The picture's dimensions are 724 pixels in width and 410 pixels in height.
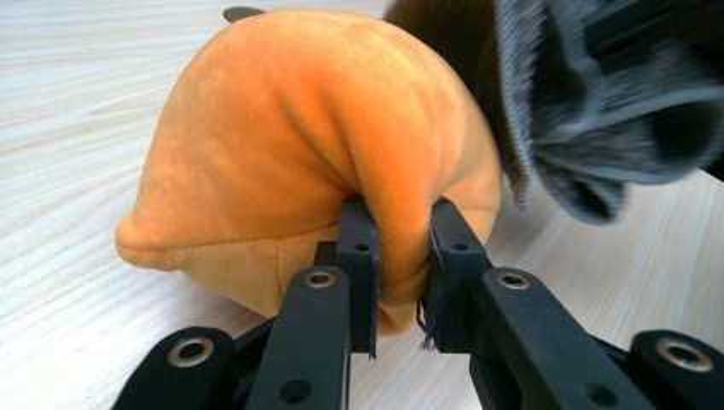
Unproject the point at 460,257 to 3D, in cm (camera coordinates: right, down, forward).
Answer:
(2.0, 1.1, 7.6)

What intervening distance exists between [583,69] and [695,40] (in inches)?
1.44

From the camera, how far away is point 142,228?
100 mm

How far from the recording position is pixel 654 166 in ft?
0.514

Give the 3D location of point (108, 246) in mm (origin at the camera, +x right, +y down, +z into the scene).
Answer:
(-115, 19, 167)

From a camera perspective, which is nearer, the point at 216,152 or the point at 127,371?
the point at 216,152

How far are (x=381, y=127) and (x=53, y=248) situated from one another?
165mm

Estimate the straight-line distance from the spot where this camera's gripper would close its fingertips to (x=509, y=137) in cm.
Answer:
6.2

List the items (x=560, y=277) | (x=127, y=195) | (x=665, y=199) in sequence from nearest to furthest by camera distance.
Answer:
1. (x=127, y=195)
2. (x=560, y=277)
3. (x=665, y=199)

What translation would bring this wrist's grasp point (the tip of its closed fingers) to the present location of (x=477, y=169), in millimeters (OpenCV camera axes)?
(26, -18, 3)

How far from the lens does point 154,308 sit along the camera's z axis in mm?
154

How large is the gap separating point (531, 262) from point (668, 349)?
0.177 meters

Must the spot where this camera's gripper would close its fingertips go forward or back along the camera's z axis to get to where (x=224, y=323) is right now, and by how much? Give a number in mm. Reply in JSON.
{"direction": "forward", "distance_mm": 43}

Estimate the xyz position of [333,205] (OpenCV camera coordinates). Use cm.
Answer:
(-0.7, 0.0, 9.8)

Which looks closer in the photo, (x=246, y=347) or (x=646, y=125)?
(x=246, y=347)

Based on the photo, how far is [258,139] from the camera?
8.9 centimetres

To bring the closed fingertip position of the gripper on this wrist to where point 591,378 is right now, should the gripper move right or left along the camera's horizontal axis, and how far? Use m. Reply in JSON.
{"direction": "right", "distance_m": 0.021}

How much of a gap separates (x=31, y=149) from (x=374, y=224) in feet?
0.685

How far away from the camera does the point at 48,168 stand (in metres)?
0.187

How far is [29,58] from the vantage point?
0.241 m

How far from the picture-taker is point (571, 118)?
0.479 ft

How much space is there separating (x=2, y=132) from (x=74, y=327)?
129 millimetres

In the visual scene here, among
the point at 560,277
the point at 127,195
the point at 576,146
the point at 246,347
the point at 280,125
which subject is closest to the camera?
the point at 246,347

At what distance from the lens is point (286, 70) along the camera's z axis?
8.4 centimetres

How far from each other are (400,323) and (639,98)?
12.9 centimetres

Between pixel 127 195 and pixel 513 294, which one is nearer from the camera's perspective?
pixel 513 294

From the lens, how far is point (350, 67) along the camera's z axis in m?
0.081
